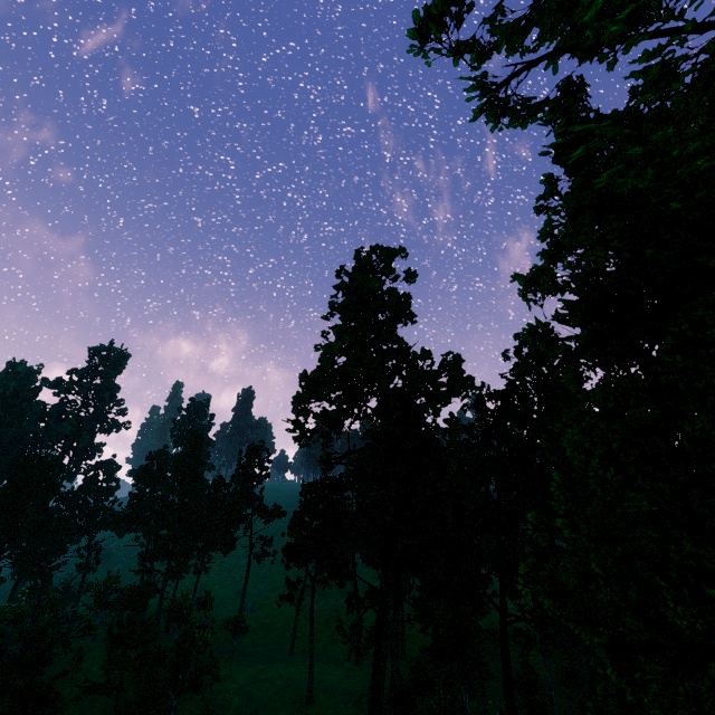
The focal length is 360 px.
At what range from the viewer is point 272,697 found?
4022cm

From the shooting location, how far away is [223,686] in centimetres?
4281

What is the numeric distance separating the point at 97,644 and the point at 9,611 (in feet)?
107

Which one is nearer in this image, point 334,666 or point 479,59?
point 479,59

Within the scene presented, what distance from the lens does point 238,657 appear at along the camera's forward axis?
165 feet

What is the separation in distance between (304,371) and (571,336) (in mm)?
26784

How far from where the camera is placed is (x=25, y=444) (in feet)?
252

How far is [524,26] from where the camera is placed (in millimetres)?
9109

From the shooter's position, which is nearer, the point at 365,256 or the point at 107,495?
the point at 365,256

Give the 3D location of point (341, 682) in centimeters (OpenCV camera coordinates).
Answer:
(-200, 4011, 4419)

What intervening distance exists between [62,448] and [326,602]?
6612 centimetres

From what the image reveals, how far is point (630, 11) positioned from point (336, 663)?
67.3m

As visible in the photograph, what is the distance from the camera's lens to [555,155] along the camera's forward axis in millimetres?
17391

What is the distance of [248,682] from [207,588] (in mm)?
37562

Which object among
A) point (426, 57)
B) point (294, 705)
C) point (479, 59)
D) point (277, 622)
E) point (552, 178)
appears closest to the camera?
point (426, 57)

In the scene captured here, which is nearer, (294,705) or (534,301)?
(534,301)

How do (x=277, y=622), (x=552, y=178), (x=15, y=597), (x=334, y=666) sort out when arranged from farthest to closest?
1. (x=15, y=597)
2. (x=277, y=622)
3. (x=334, y=666)
4. (x=552, y=178)

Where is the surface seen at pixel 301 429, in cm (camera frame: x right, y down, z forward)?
(-567, 724, 3591)

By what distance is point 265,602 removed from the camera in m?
68.1

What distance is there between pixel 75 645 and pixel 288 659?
36.6 m

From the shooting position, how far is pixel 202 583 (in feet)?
253

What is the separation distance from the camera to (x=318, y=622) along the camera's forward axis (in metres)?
62.4

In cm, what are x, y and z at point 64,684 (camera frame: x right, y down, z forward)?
(-3802, 4236, 4634)
